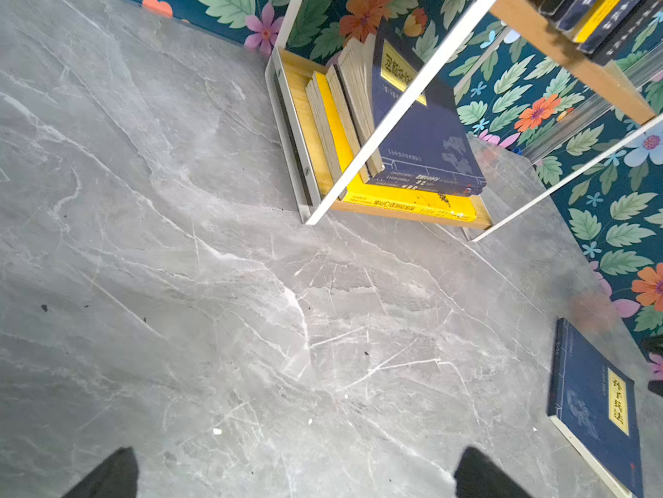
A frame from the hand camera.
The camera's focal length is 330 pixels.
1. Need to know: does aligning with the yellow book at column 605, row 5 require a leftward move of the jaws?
No
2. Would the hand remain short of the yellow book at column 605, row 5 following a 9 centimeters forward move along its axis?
Yes
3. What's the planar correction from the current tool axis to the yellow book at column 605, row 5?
Right 17.4 centimeters, then up 13.4 centimeters
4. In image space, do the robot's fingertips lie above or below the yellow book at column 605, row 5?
Below
